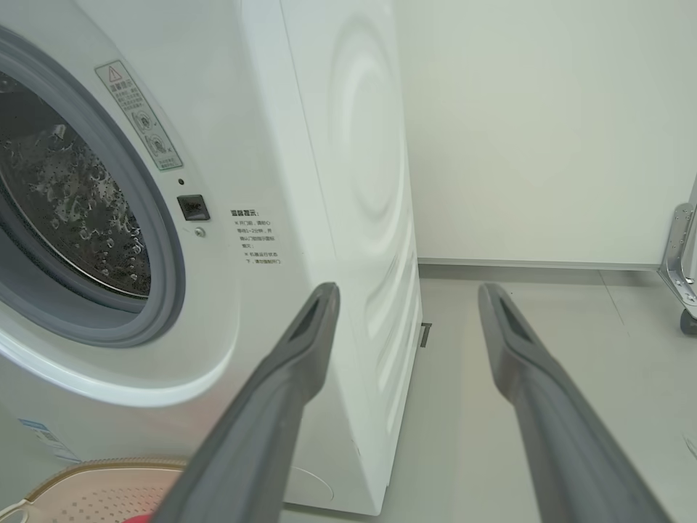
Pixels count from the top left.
> Which has more distance from the camera: the surface at [130, 392] or the surface at [420, 145]?
the surface at [420, 145]
> Less than 0.3m between the lens and the surface at [411, 465]?
no
> Answer this for the image: the surface at [621, 27] closer to the camera than the surface at [317, 458]?
no
> how far the surface at [411, 465] from the surface at [317, 458]
No need to be exact.
0.21m
> the depth at the surface at [75, 472]? No need to be exact.
0.48m
